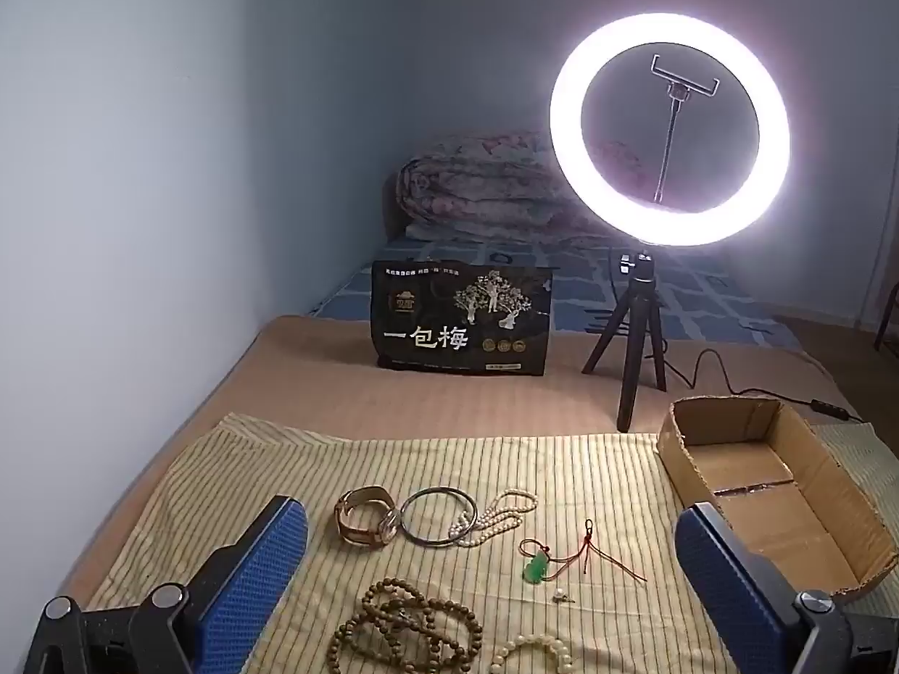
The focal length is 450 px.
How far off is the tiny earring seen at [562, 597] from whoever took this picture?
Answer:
316 mm
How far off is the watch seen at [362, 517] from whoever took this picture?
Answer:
385 mm
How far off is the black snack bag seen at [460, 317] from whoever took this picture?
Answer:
578 mm
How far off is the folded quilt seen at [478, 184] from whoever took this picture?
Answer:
1166 mm
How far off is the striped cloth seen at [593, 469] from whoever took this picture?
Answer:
449 mm
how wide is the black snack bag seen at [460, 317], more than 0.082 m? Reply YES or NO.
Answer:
YES
